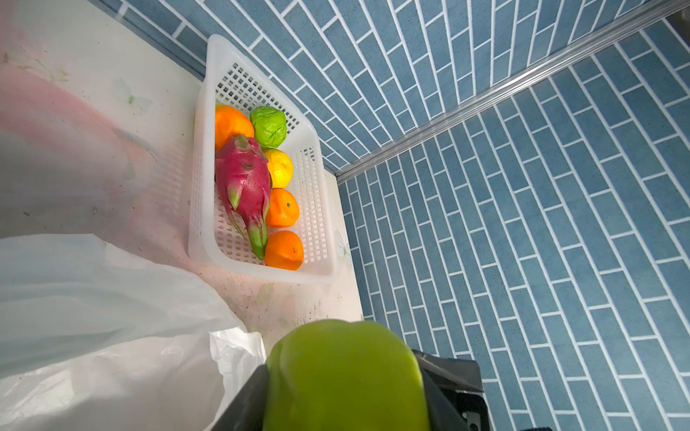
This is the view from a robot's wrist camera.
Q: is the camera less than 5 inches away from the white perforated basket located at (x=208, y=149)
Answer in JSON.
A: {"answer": false}
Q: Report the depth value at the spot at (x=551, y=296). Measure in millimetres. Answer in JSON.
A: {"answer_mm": 559}
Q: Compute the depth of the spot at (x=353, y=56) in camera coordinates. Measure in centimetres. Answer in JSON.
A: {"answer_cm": 50.5}
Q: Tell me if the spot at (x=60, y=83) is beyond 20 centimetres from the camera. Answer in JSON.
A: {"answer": true}
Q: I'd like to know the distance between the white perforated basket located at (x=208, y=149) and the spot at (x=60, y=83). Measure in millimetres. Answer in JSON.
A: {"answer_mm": 174}
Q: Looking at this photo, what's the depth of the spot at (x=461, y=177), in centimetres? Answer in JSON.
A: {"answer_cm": 69.8}
